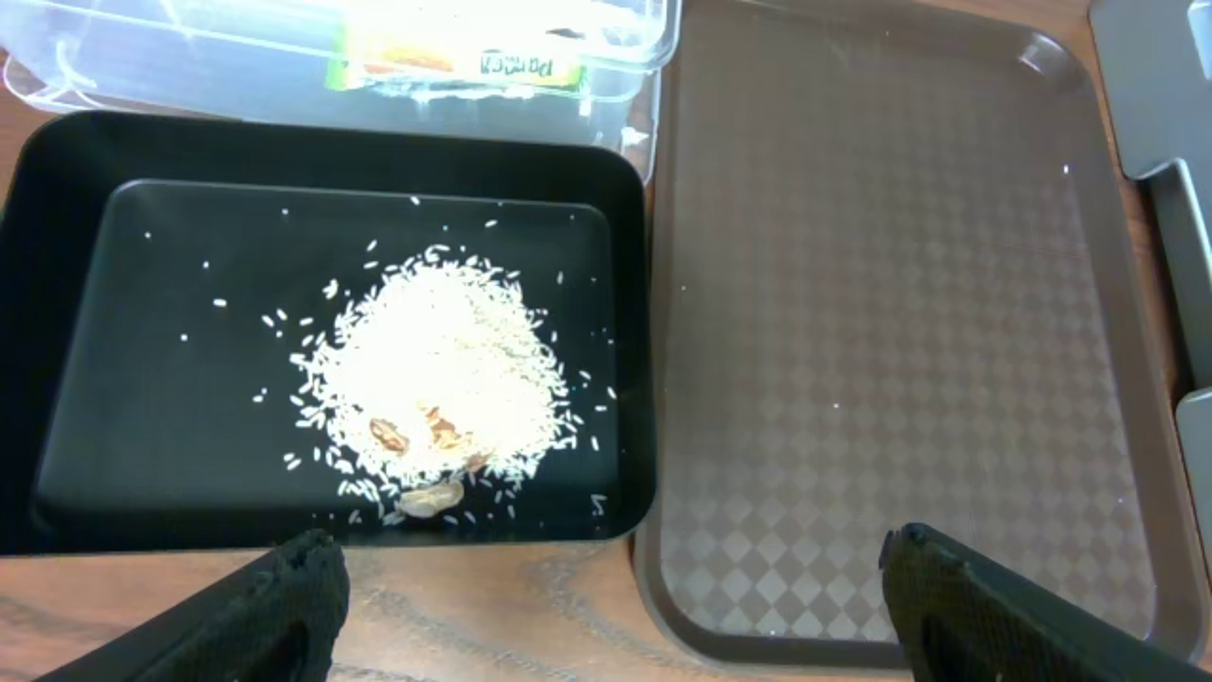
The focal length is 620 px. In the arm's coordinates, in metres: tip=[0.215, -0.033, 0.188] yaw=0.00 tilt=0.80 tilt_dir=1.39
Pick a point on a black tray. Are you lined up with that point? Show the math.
Black tray: at (144, 446)
Spot straight below the gripper: (528, 554)
Error right in the image ≈ -0.169 m
Error up in the image ≈ 0.043 m
Image right, in the arm's axes = (cos(yaw), sin(yaw)) = (cos(0.00), sin(0.00)) = (1.000, 0.000)
Image up, in the arm's axes = (-sin(yaw), cos(yaw)) = (0.000, 1.000)
Move = error right × image right + error up × image up = -0.169 × (1.000, 0.000) + 0.043 × (0.000, 1.000) = (-0.169, 0.043) m
Target = tip + move = (0.215, -0.033) + (-0.169, 0.043) = (0.046, 0.010) m
Distance to move = √((-0.169)² + 0.043²) = 0.174 m
Lined up (within 0.02 m)? 0.174 ≥ 0.02, so no
